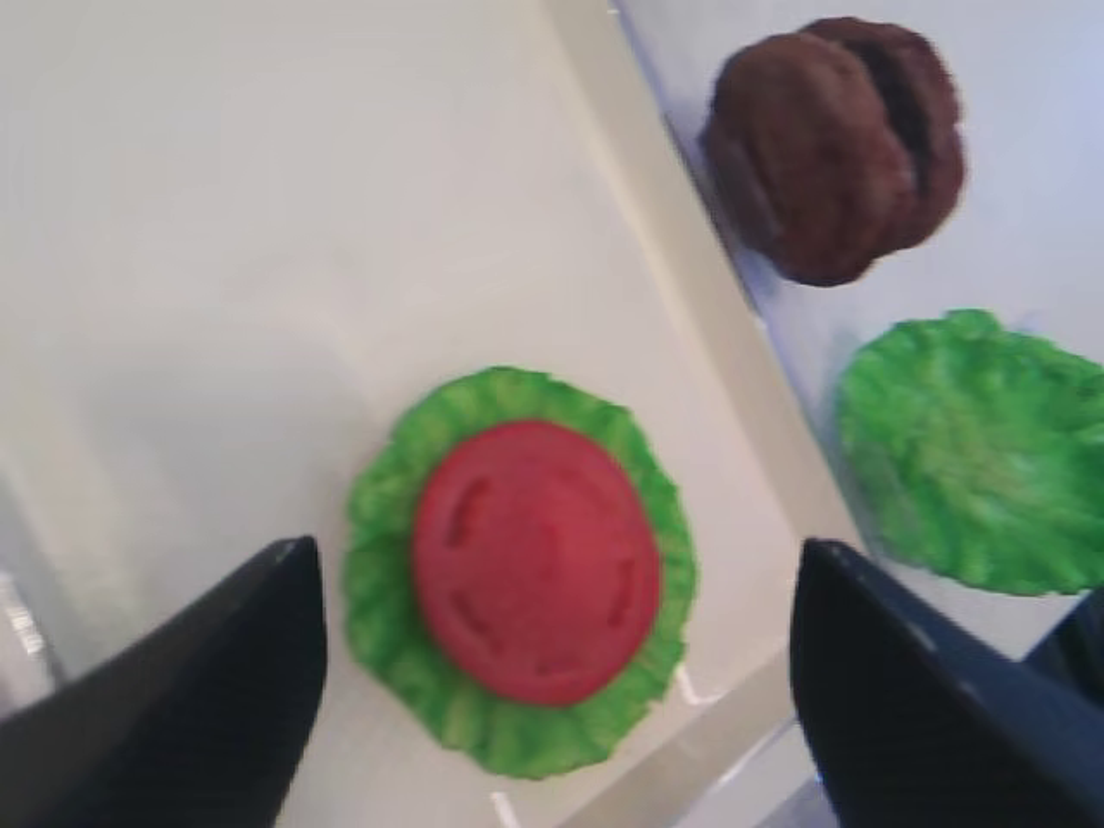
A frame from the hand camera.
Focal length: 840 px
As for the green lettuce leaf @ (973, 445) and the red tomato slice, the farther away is the green lettuce leaf.
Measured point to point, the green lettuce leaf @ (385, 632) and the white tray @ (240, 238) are 4.9 inches apart.
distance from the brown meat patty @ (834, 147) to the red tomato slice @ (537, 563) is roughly 6.7 inches
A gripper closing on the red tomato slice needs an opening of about 2.7 inches.
